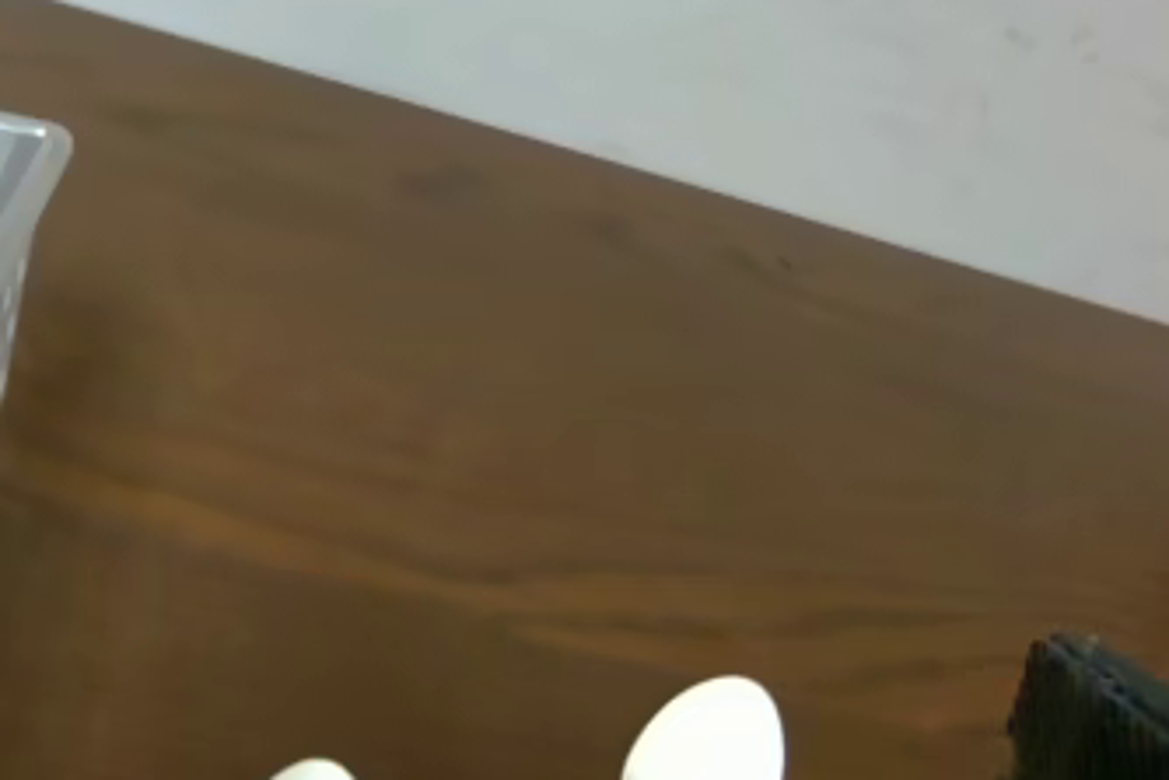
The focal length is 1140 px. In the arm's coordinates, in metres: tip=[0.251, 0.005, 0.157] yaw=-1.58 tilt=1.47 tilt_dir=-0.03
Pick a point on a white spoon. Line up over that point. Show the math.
White spoon: at (705, 771)
Where the gripper would land: below the image
Offset right in the image ~ 0.098 m
Offset up in the image ~ 0.128 m
Image right, in the arm's axes = (cos(yaw), sin(yaw)) = (cos(-1.58), sin(-1.58)) = (-0.009, -1.000)
Image up, in the arm's axes = (-sin(yaw), cos(yaw)) = (1.000, -0.009)
Move = offset right * image right + offset up * image up = 0.098 * (-0.009, -1.000) + 0.128 * (1.000, -0.009) = (0.127, -0.099) m
Goal = tip + move = (0.251, 0.005) + (0.127, -0.099) = (0.378, -0.094) m
Distance to move = sqrt(0.127**2 + (-0.099)**2) = 0.161 m
Lined up to begin with (within 0.02 m)? 0.161 >= 0.02, so no
